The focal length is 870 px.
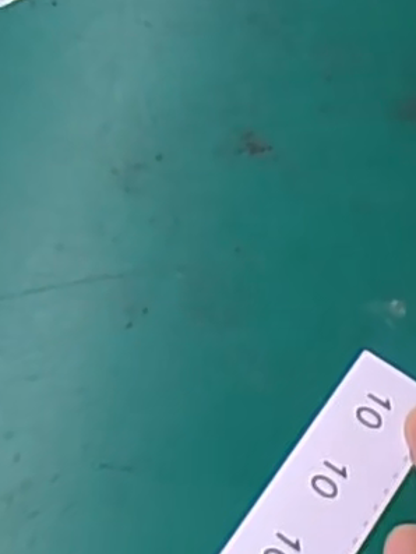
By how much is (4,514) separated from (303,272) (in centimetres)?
6.6

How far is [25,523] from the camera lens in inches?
6.00

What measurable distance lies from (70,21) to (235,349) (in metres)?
0.084

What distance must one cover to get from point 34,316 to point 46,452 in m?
0.026

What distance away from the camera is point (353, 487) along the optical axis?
14.7cm

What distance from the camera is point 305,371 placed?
15.7cm

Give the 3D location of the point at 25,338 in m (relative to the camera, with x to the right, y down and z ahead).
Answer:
(-0.033, 0.011, 0.166)

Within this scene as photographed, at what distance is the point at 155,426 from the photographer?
156 mm

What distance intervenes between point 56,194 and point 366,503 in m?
0.084

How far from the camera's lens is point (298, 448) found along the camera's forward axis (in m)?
0.151

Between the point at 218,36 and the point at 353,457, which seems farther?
the point at 218,36

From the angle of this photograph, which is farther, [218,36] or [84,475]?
[218,36]

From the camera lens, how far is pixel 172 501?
0.150m

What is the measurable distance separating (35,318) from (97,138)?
0.129ft

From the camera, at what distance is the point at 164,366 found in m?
0.159

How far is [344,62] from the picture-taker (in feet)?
0.592

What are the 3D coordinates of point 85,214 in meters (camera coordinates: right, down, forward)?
(-0.024, -0.012, 0.174)

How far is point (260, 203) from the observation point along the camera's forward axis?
0.169 m

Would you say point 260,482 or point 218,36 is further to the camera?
point 218,36

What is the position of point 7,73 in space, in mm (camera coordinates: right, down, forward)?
(-42, -43, 187)

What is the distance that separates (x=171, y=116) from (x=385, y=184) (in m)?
0.047
